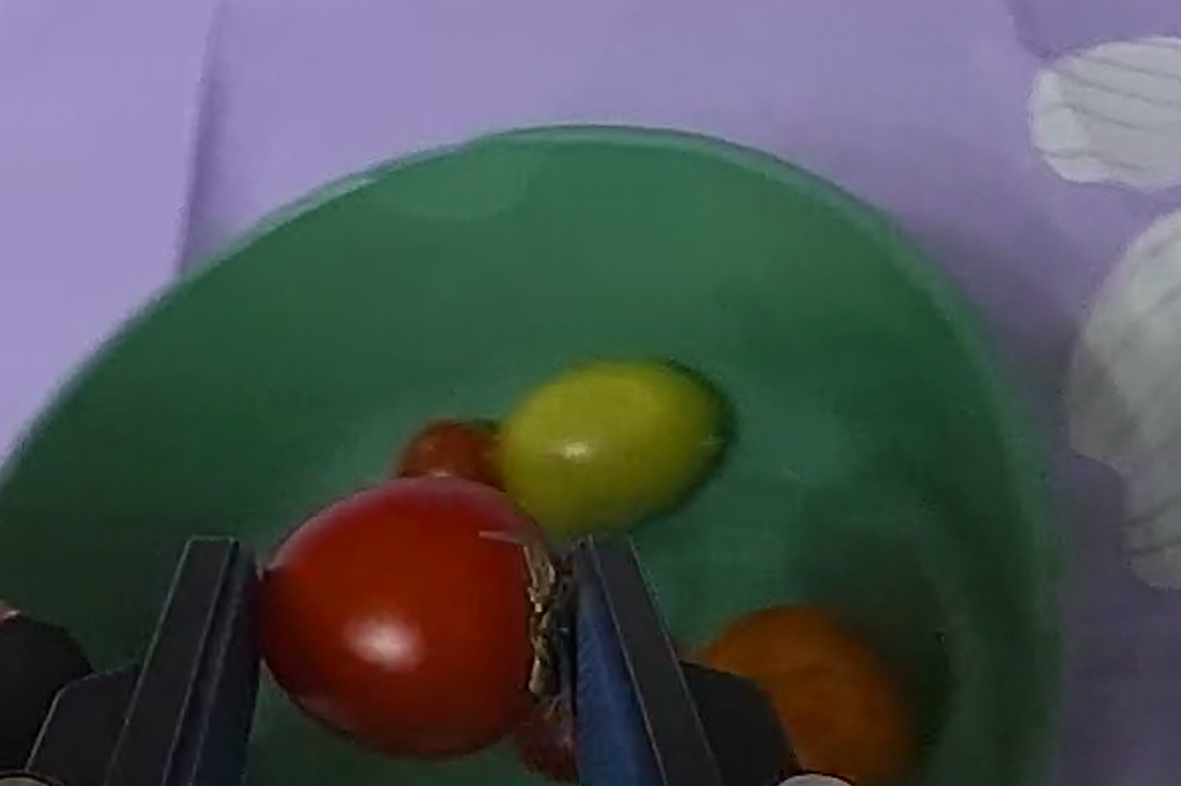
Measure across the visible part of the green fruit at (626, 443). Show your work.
Physical size: about 4.7 cm
Edge pixels: (499, 458), (725, 433)
Size in pixels = sqrt((725 - 499)^2 + (458 - 433)^2) = 227 px
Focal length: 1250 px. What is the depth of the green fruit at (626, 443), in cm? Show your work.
Distance = focal length * physical size / size in pixels = 1250 * 4.7 / 227 = 25.9 cm
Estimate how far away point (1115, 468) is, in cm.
21.6
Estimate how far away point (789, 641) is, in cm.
19.2
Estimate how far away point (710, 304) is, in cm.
24.0
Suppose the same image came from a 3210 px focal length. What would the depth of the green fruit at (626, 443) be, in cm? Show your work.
Distance = focal length * physical size / size in pixels = 3210 * 4.7 / 227 = 66.5 cm
